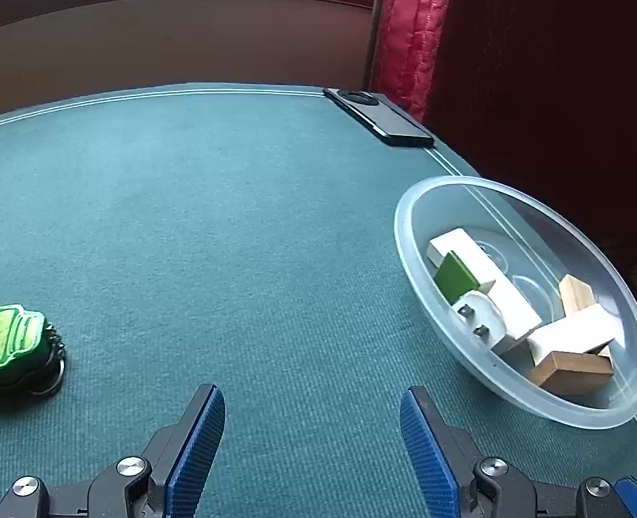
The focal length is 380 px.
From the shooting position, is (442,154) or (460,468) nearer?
(460,468)

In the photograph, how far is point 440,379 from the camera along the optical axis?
7.41 inches

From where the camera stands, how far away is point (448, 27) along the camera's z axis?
0.41 meters

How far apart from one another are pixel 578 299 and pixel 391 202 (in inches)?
6.83

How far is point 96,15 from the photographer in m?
0.44

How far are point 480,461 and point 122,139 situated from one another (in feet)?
1.18

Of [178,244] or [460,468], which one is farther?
[178,244]

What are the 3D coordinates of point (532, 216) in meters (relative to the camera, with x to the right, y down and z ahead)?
(0.201, -0.043, 0.315)

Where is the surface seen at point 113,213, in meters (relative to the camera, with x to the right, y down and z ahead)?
(-0.140, -0.034, 0.232)

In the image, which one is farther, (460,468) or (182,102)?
(182,102)

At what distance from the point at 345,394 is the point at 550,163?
2.237 ft

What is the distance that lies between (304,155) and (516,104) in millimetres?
401

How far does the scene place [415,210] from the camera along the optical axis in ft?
0.82

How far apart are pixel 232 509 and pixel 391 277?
164 mm

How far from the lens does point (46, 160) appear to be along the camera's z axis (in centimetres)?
27.1

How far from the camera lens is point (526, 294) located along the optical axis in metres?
0.26

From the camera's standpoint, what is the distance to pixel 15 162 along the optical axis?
0.27m

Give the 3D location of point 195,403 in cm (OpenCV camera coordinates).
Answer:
(-3.6, 4.2, 10.0)

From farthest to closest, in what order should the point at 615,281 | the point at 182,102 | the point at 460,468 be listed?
the point at 182,102 → the point at 615,281 → the point at 460,468

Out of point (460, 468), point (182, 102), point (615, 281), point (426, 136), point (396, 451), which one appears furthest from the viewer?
point (426, 136)

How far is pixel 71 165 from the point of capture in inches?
10.57

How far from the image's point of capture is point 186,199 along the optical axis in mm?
256

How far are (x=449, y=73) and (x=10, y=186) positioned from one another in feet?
1.70
